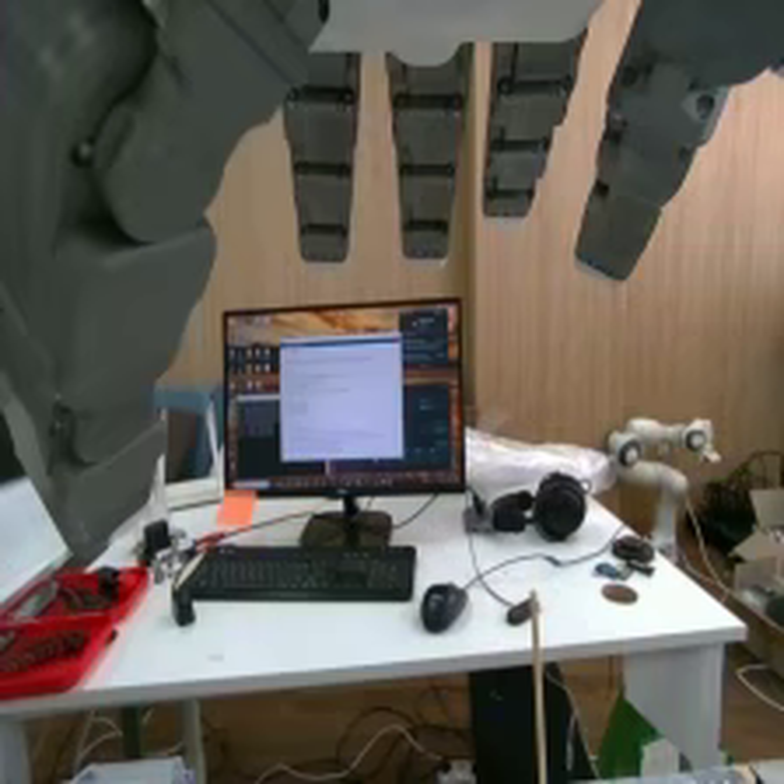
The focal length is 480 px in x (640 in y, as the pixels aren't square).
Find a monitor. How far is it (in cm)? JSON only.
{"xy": [337, 400], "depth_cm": 105.1}
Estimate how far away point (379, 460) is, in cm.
104.2
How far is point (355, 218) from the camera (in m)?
2.642
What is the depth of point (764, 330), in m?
2.757
